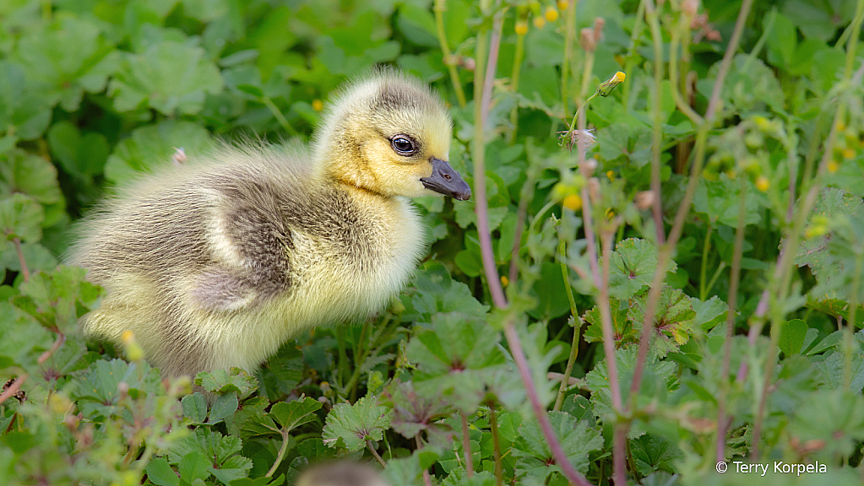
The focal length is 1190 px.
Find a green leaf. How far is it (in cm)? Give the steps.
Position in the image: (165, 79)
Opposite edges: (108, 86), (220, 73)
Span in pixels = √((220 - 108)² + (86 - 73)²) = 113 px
Physical span ≈ 4.5 cm
Depth = focal length · physical span / span in pixels = 1190 · 4.5 / 113 = 47.4 cm
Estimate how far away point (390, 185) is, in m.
0.395
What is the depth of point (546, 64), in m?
0.473
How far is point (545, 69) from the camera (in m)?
0.469
